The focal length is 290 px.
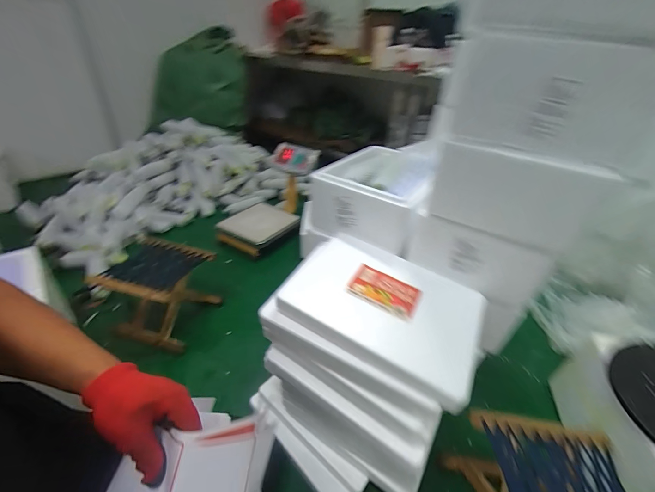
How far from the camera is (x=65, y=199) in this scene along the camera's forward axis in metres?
1.523

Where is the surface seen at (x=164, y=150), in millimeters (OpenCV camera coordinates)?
(-929, -540, 1673)

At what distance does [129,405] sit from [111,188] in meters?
1.670

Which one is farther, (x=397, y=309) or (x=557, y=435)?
(x=557, y=435)

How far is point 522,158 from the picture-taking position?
482 mm

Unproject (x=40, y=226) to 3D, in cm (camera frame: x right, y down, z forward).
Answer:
(-137.2, -9.4, 140.8)

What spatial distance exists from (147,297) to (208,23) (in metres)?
2.053

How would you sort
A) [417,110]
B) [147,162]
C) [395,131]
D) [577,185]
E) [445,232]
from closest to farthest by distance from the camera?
[577,185] → [445,232] → [147,162] → [417,110] → [395,131]

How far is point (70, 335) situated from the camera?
349 millimetres

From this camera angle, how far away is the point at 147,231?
1.443m

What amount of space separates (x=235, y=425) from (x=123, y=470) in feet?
0.435

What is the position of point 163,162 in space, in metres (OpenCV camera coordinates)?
(-0.920, -0.465, 1.648)

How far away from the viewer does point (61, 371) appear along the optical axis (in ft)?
1.082

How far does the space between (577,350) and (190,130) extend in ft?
6.810

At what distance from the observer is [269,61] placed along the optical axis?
2310mm

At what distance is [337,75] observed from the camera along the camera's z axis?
211.6 cm

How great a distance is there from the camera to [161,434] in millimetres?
334

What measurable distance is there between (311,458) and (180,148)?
1.674 m

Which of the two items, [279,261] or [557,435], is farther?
[279,261]

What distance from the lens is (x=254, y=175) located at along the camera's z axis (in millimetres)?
1872

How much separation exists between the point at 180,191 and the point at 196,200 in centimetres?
10.3

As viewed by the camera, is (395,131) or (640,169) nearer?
(640,169)

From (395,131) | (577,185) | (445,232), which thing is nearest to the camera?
(577,185)
